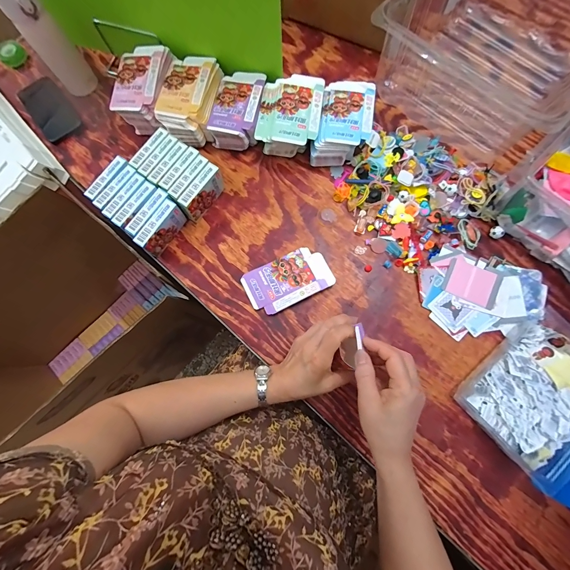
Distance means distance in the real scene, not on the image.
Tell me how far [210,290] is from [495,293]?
49.7 centimetres

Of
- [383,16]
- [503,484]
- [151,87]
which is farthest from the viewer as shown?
[151,87]

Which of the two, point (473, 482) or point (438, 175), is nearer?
point (473, 482)

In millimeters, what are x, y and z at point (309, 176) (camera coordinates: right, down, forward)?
(48, -216, 559)

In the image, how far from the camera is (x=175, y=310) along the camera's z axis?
59.4 centimetres

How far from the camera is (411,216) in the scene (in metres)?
0.517

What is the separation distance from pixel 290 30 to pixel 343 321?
684mm

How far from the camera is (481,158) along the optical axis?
55.4 cm

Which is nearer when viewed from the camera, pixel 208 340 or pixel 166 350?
pixel 166 350

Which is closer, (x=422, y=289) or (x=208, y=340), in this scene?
(x=422, y=289)

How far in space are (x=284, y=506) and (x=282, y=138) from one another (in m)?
0.530

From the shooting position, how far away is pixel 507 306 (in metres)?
0.484

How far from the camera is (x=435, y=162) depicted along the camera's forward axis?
1.739 ft

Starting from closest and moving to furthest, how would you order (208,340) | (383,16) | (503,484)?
(503,484), (383,16), (208,340)

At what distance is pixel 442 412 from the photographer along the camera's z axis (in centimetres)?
44.7

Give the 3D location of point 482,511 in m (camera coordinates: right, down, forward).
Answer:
(0.291, 0.334, 0.415)

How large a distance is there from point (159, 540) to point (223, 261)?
401mm

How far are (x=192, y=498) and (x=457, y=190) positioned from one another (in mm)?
603

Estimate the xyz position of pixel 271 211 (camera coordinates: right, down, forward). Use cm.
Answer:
(-2.6, -14.1, 54.3)

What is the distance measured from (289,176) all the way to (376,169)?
0.168 metres

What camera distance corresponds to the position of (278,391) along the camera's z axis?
373 mm

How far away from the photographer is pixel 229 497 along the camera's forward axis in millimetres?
227

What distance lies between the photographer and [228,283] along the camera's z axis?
0.511 metres
